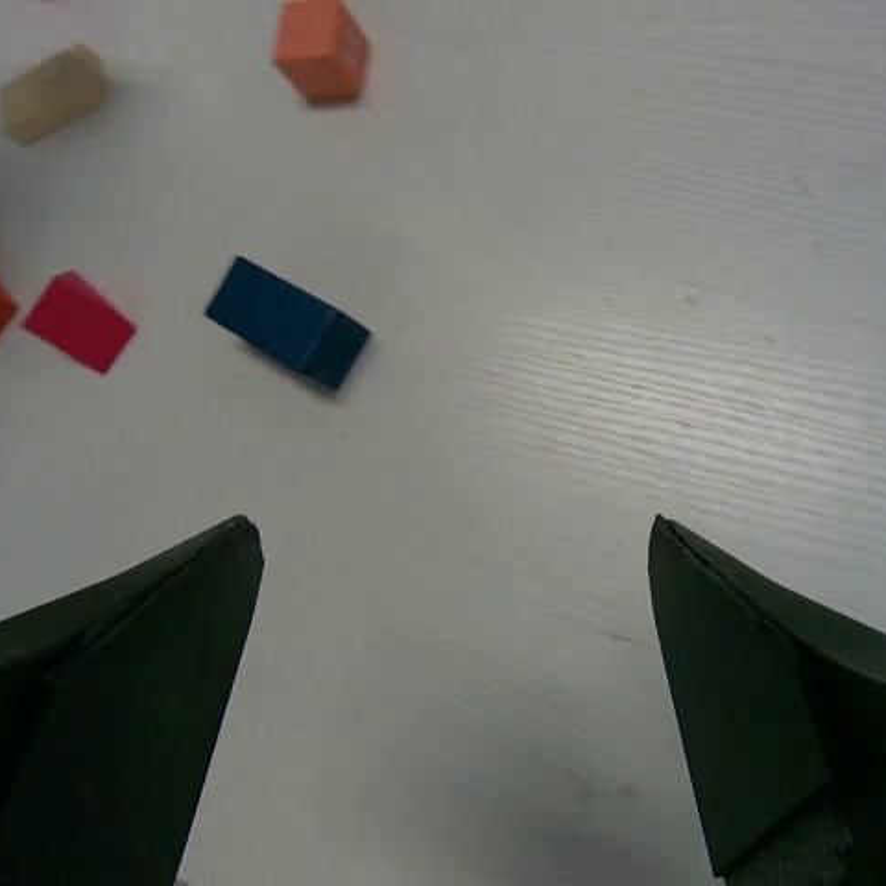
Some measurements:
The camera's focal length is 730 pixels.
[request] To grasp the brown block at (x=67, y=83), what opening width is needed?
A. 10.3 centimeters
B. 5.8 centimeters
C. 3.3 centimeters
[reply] C
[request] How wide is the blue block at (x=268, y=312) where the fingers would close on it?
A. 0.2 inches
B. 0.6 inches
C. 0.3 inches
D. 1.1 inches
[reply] D
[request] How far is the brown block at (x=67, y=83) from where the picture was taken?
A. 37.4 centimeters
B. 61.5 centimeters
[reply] A
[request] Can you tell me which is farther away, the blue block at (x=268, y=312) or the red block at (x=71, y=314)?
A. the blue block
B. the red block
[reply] B
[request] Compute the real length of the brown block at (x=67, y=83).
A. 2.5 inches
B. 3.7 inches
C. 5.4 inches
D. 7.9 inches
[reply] A
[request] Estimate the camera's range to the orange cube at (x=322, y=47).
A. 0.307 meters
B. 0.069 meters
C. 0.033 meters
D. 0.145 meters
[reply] A
